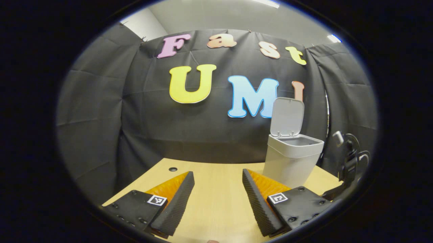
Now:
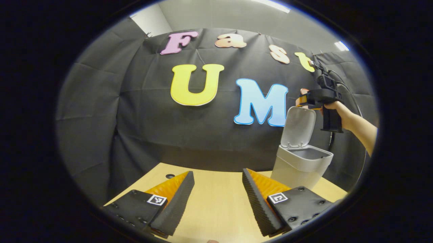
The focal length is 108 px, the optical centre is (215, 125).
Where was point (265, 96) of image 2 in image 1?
[256, 90]
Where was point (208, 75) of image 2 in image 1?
[202, 75]
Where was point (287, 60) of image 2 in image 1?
[277, 55]
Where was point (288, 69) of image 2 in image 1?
[279, 64]
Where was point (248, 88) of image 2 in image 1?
[240, 84]
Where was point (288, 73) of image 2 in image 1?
[278, 67]
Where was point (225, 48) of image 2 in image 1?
[216, 48]
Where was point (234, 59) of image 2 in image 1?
[225, 58]
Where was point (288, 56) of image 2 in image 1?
[278, 51]
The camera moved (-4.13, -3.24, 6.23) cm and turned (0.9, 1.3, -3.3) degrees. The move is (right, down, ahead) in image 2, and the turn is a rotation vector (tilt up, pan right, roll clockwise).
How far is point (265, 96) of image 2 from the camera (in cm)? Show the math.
Match in image 1: (256, 90)
Lens distortion: too large to triangulate
Depth ≈ 65.9 cm
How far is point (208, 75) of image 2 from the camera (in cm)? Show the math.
Match in image 1: (202, 75)
Lens distortion: too large to triangulate
Depth ≈ 63.3 cm
